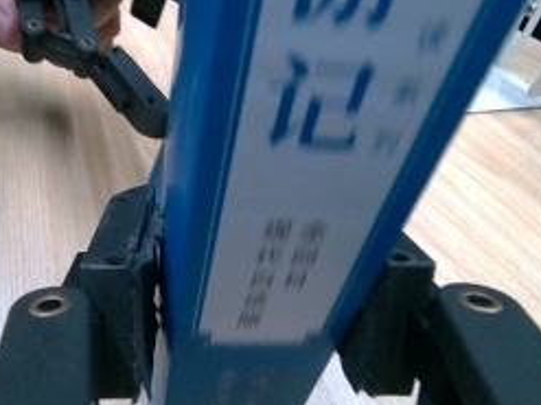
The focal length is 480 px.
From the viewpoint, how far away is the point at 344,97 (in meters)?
0.051

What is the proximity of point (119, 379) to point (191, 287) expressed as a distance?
0.021 m

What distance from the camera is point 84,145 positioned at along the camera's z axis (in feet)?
0.958

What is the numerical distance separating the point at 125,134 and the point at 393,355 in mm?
265

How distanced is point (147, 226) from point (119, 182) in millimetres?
199

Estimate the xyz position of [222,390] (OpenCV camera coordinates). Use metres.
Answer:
(-0.009, 0.034, 0.087)

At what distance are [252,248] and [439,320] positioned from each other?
0.098 ft

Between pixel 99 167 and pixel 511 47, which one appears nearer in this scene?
pixel 99 167

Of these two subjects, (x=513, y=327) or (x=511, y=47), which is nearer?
(x=513, y=327)

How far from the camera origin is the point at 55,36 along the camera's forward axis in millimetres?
185

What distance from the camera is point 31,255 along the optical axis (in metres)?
0.221

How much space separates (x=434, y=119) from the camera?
0.181ft

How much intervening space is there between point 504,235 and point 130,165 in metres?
0.228

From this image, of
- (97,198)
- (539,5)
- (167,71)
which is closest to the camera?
(97,198)

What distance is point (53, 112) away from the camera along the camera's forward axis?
312mm

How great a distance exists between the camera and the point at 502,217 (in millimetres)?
317

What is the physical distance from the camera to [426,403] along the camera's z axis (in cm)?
7.6

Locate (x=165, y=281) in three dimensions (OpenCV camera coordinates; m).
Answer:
(-0.018, 0.014, 0.080)

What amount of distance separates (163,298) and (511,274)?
0.248 m

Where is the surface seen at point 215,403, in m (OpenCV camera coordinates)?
(-0.010, 0.038, 0.089)

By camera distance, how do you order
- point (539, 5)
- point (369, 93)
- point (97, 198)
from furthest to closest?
point (539, 5)
point (97, 198)
point (369, 93)

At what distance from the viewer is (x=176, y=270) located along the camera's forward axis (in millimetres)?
70

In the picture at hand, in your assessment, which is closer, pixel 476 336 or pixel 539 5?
pixel 476 336
